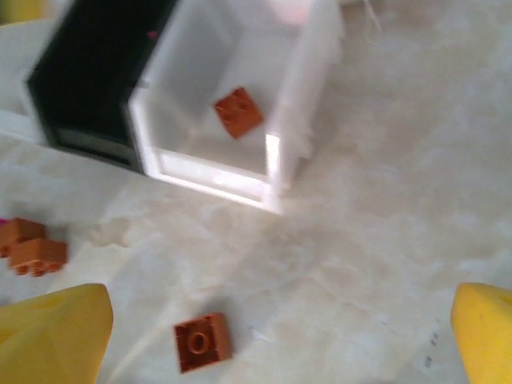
Question: Do you disagree or agree: the gripper isn't to the left of the orange-brown lego at pixel <201, 337> in the wrist camera image.
Answer: agree

Question: In a horizontally flipped copy of this photo, is the orange brick at pixel <18, 230> to the right or left of the orange-brown lego at pixel <201, 337>?
Answer: right

